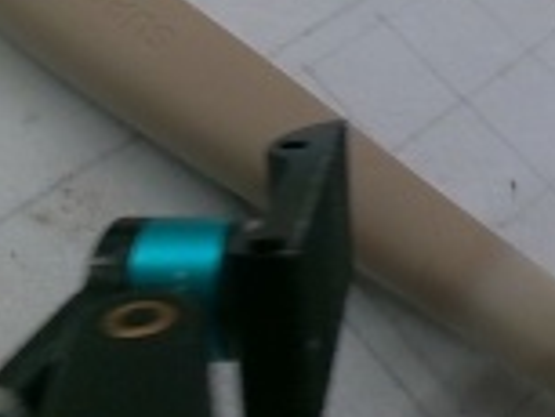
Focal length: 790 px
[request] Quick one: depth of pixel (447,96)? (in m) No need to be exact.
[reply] Roughly 0.15 metres
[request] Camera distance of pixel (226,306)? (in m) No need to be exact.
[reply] Roughly 0.08 metres
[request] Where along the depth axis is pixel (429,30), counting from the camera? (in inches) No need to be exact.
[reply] Roughly 6 inches
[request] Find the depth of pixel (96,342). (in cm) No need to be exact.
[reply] Roughly 7 centimetres
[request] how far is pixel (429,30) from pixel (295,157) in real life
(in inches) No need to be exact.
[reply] Roughly 3 inches
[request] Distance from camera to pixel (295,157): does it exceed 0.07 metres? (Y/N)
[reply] Y
